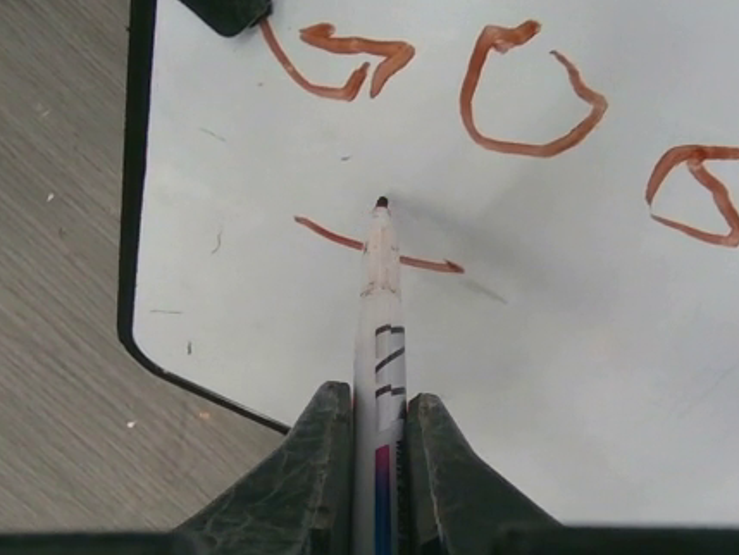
### Find the distance between the surface at x=571, y=147 and the camera. Give it in m. Leave out the unit.
0.154

### If I'm looking through this camera, how far away is the surface at x=614, y=154, in m? Leave out the unit.
0.152

### What's the z-distance of the surface at x=467, y=255 from the camera, in m? Leave out the unit.
0.185

### In this image, which is closer: the surface at x=30, y=373 or the surface at x=374, y=357?
surface at x=374, y=357

### Compute the depth of the surface at x=133, y=197 in camera coordinates. Give it in m. Leave out the unit.
0.215

### Report the depth value at the surface at x=243, y=419. Give it in m. Leave out the unit.
0.300

